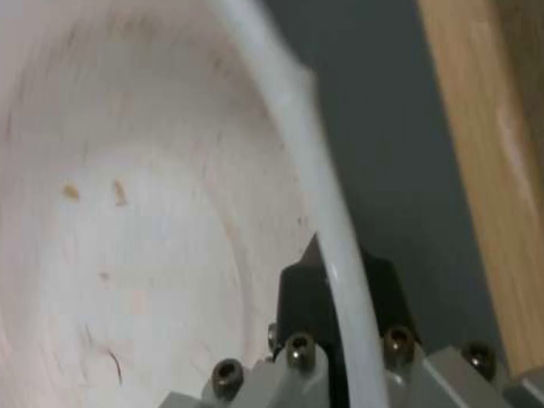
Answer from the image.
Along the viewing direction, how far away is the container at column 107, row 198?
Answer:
192 millimetres
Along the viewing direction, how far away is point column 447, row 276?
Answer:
171 millimetres
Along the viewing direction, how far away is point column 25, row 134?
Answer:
194 millimetres
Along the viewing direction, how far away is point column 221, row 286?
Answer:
182 millimetres
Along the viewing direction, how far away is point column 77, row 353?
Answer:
196 millimetres
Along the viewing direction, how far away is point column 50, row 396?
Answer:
198 millimetres
